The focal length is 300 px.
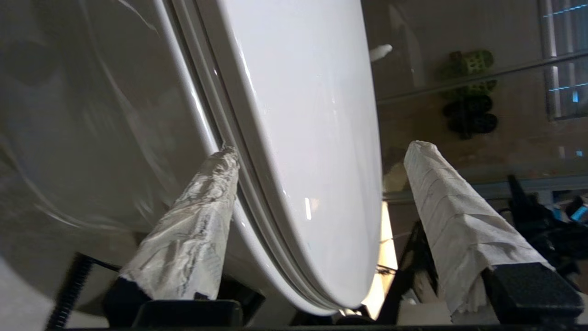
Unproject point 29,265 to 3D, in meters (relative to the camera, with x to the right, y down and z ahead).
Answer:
(-0.397, 0.141, 0.439)

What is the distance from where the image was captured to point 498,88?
1274mm

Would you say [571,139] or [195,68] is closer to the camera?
[195,68]

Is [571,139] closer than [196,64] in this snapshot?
No

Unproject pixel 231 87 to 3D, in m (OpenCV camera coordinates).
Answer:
(-0.045, -0.057, 0.208)

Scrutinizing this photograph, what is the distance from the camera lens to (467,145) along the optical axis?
1.384 meters

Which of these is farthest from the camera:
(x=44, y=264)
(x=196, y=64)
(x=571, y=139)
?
(x=571, y=139)

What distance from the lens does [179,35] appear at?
0.640 feet

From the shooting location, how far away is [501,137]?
1.313 meters

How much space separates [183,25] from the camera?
7.60 inches

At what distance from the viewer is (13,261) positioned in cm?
42.5

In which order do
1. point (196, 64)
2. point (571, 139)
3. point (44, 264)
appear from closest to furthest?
point (196, 64) < point (44, 264) < point (571, 139)

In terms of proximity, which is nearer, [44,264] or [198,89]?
[198,89]

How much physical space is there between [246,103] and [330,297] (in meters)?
0.217

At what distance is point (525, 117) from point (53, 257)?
1608mm

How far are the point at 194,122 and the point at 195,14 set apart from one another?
7.0 cm

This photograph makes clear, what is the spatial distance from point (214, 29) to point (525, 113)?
1.477 m

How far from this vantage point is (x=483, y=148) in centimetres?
135.9

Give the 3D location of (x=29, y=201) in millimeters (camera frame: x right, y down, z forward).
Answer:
(-409, 48, 452)

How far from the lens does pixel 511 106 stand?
126.9cm

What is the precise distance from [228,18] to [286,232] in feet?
0.553

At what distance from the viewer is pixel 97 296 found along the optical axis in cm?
49.5

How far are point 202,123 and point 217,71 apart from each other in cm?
3.7
